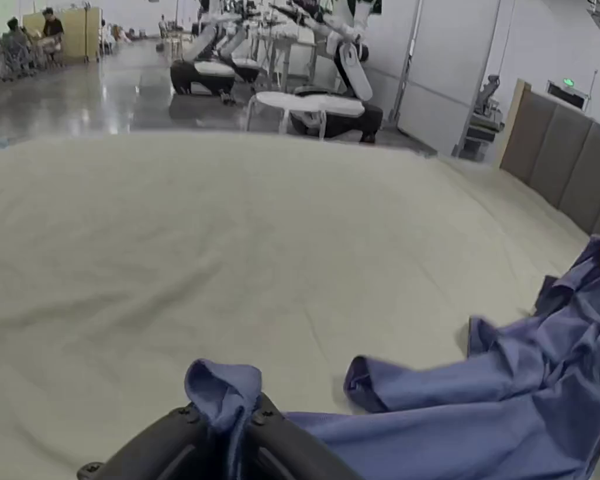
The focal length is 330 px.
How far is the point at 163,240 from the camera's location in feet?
1.326

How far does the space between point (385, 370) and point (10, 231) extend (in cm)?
50.1

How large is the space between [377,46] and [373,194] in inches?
144.86

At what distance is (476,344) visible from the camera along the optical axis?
0.349 m

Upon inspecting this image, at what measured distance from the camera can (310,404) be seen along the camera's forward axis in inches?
10.40

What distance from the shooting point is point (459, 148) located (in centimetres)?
271.8

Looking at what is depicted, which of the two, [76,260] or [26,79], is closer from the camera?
[76,260]

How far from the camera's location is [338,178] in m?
0.709

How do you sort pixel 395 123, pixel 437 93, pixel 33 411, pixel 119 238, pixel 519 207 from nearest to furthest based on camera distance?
pixel 33 411
pixel 119 238
pixel 519 207
pixel 437 93
pixel 395 123

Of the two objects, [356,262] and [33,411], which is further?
[356,262]

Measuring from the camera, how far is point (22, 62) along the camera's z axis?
3924 millimetres

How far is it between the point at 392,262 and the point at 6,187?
66.9cm

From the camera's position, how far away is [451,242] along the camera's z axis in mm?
576

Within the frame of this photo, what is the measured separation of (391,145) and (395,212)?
2597 millimetres

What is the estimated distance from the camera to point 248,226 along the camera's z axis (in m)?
0.472

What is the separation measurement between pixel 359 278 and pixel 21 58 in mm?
6836

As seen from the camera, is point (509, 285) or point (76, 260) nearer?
point (76, 260)

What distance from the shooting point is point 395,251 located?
50.6 cm

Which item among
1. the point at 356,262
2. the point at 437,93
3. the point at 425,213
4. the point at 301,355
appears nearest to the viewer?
the point at 301,355

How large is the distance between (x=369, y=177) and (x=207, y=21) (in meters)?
3.275

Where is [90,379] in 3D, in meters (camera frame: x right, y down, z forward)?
(-0.172, 0.120, 0.224)

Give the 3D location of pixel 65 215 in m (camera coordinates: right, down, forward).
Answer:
(-0.338, -0.040, 0.401)

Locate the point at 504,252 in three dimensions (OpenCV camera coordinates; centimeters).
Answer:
(41.5, 2.0, 60.1)
